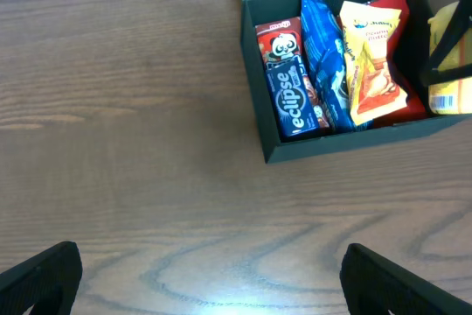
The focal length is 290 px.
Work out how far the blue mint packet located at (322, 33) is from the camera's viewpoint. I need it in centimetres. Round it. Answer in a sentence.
It's about 32 cm away.
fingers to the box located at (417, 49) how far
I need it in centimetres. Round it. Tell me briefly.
38 cm, roughly.
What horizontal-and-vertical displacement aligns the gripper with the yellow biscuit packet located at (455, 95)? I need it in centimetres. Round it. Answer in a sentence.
Translate 22 cm to the right and 1 cm up.
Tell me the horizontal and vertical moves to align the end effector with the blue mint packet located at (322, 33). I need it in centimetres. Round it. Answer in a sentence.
Move the gripper 13 cm to the right and 6 cm up.
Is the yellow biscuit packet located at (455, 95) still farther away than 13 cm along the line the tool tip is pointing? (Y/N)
Y.
